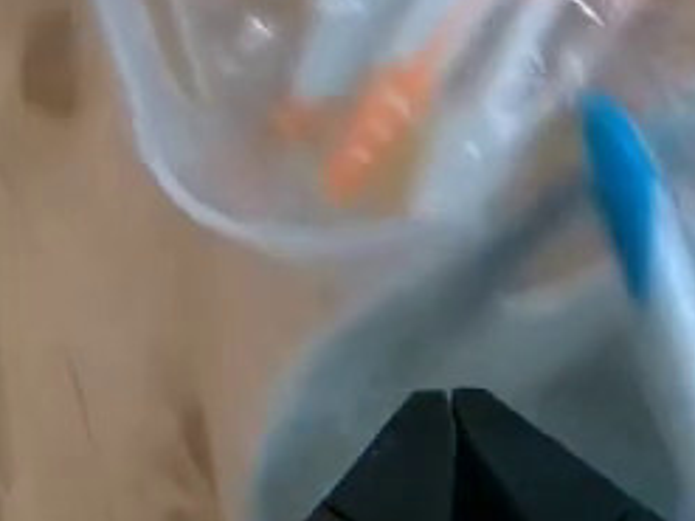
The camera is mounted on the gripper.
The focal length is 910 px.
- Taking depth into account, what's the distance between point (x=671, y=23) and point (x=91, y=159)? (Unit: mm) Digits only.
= 137
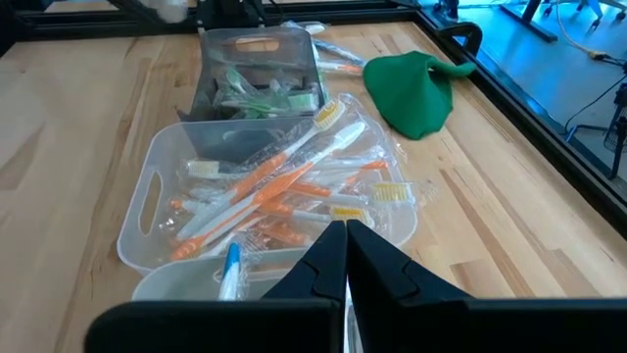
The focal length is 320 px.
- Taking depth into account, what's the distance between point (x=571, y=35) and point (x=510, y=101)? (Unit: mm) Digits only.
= 3254
